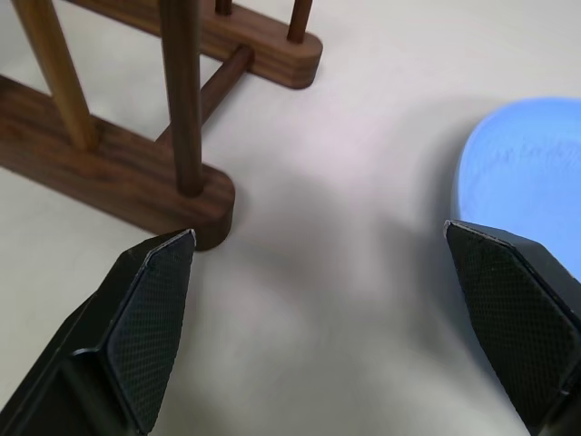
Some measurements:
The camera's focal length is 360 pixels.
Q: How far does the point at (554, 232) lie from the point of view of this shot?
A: 5.9 inches.
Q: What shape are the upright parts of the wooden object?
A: They are round, straight rods.
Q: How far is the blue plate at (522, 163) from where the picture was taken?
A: 6.6 inches.
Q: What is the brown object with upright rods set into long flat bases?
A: A wooden rack
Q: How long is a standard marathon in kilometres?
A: About 42 kilometres
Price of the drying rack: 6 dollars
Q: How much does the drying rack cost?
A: 6 dollars
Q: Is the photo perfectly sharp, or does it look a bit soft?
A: The photo looks a bit soft and slightly blurry.
